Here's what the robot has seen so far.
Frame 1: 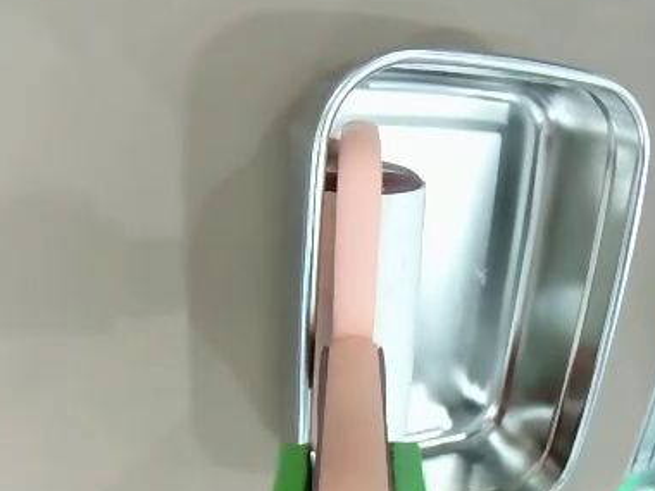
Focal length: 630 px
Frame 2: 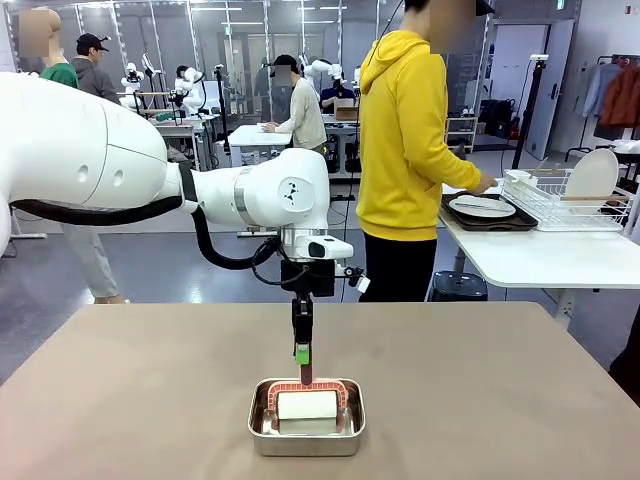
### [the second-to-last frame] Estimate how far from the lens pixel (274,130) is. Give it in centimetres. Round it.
22

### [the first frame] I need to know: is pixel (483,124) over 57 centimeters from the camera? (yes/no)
no

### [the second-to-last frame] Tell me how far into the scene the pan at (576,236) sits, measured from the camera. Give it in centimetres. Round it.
24

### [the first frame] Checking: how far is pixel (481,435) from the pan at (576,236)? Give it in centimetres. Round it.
11

